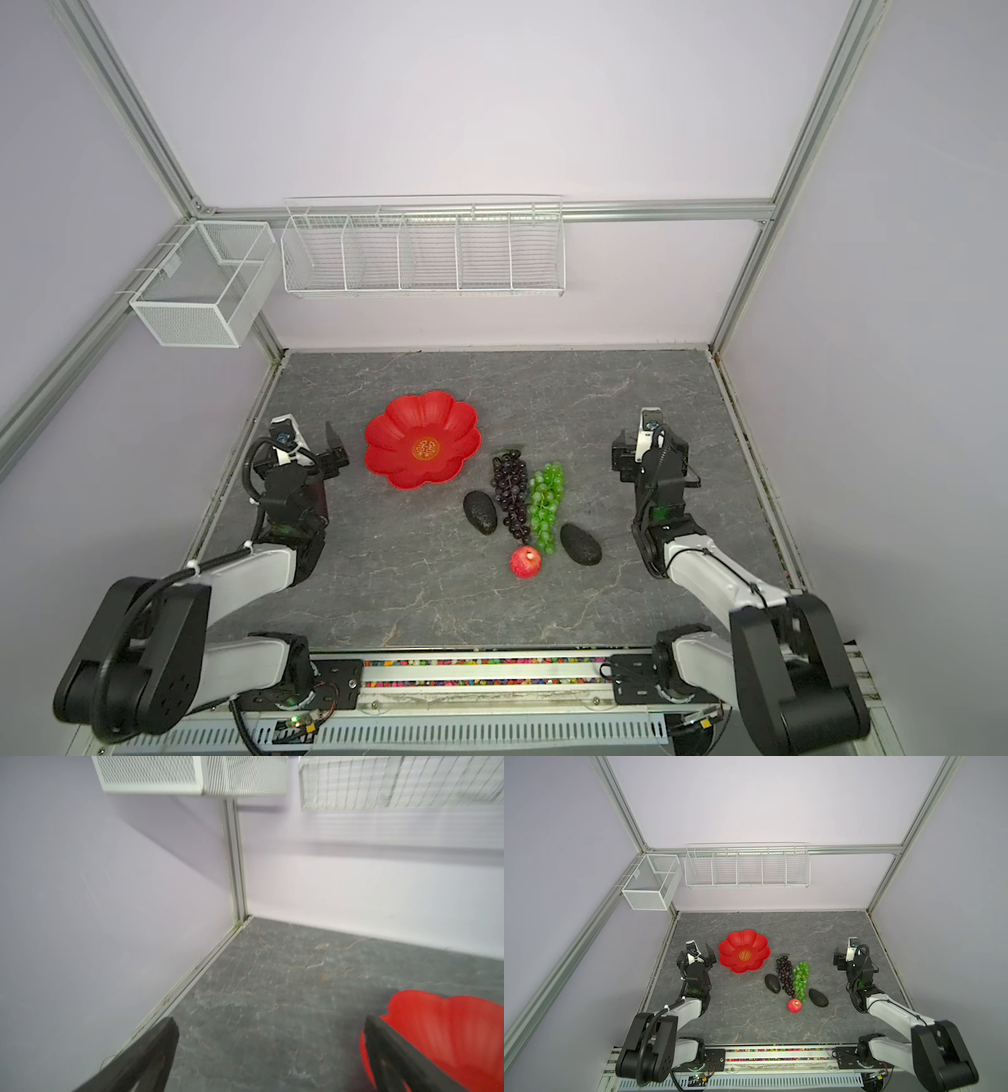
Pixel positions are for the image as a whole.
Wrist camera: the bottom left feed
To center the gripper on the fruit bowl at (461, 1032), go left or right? Right.
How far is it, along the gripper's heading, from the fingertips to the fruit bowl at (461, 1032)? 9.0 cm.
